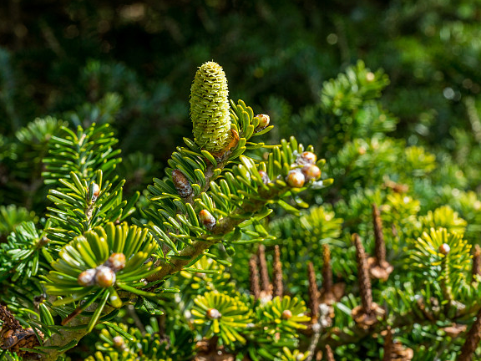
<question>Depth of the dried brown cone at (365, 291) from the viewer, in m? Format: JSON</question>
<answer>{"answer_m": 0.348}</answer>
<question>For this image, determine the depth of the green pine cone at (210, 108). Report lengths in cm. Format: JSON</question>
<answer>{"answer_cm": 26.6}</answer>
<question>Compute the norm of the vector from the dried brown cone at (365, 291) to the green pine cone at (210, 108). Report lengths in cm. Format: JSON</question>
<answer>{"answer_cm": 14.4}</answer>
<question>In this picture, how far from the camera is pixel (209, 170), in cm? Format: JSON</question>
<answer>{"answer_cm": 28.3}</answer>
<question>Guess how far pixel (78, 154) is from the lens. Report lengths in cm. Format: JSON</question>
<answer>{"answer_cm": 33.2}</answer>
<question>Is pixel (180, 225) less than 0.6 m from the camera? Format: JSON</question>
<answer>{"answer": true}</answer>
